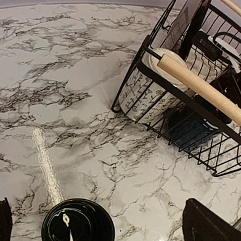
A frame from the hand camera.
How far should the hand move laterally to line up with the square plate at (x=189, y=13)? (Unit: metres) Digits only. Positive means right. +0.206
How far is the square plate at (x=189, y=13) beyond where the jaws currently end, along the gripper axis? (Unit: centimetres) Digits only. 38.1
